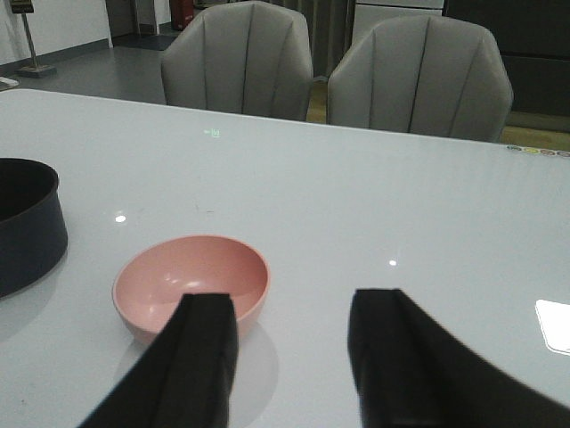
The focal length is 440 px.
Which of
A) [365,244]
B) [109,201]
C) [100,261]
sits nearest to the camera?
[100,261]

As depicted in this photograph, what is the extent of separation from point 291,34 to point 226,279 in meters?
1.02

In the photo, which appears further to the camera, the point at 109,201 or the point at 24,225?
the point at 109,201

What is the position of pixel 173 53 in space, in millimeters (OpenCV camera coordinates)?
(-329, -450, 1326)

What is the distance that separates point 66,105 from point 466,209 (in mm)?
842

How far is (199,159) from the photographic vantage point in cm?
74.8

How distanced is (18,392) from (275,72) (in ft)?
3.74

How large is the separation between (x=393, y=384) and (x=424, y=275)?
1.447 feet

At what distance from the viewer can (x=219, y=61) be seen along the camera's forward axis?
1.38m

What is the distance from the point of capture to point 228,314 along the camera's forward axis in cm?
10.0

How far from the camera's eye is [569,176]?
71.2 centimetres

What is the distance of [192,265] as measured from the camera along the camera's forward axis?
443 mm

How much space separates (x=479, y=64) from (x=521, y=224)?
0.70 metres

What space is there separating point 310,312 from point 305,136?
0.47 metres

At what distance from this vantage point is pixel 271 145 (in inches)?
31.69

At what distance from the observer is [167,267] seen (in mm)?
432

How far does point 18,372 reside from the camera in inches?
14.51

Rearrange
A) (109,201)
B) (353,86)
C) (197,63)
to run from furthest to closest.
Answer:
1. (197,63)
2. (353,86)
3. (109,201)

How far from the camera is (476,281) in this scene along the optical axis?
1.600ft

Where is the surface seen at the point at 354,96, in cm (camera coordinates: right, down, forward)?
(20.2, -29.8, 122.8)

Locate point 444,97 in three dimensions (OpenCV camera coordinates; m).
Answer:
(0.445, -0.291, 1.211)

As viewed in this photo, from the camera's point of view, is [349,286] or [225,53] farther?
[225,53]

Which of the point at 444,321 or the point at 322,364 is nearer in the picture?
the point at 322,364
